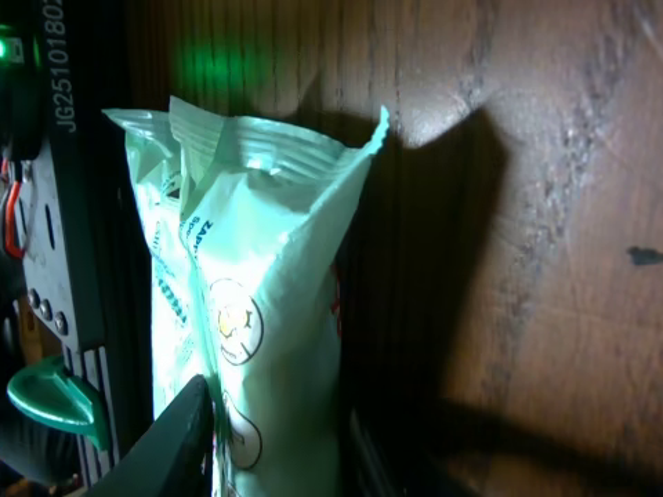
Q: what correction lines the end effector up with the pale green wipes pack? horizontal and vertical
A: 3 millimetres to the left and 49 millimetres up
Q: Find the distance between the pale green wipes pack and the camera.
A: 77 millimetres
